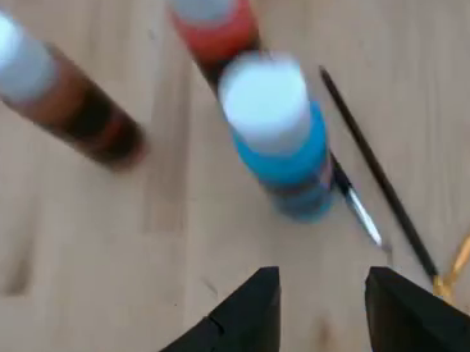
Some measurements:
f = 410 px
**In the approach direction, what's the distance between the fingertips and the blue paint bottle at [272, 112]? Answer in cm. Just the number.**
3.6

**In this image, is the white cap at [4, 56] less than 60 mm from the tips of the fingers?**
no

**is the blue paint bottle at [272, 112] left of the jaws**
yes

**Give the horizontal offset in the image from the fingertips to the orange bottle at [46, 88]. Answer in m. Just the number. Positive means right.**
-0.110

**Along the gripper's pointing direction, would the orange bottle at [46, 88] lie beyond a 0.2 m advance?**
no

